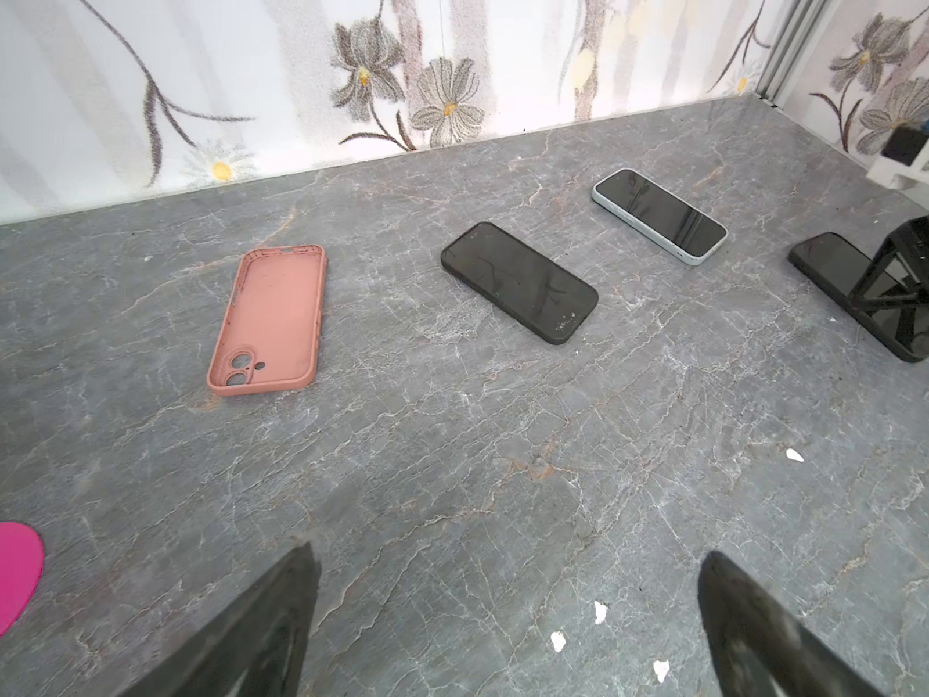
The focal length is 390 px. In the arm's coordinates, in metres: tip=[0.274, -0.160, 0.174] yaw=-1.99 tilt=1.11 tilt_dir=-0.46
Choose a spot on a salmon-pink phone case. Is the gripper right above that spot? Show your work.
Salmon-pink phone case: pixel (265, 356)
Spot straight below the gripper: (485, 621)
Gap right in the picture ≈ -0.183 m
Gap up in the picture ≈ 0.169 m
Picture right, in the arm's axes = (cos(yaw), sin(yaw)) = (cos(-1.99), sin(-1.99)) = (-0.407, -0.913)
Picture up, in the arm's axes = (-sin(yaw), cos(yaw)) = (0.913, -0.407)
Move = gap right × picture right + gap up × picture up = -0.183 × (-0.407, -0.913) + 0.169 × (0.913, -0.407) = (0.229, 0.098) m
Goal = tip + move = (0.274, -0.160) + (0.229, 0.098) = (0.503, -0.062) m
Length of the move = √(0.229² + 0.098²) = 0.249 m
Lined up (within 0.02 m)? 0.249 ≥ 0.02, so no
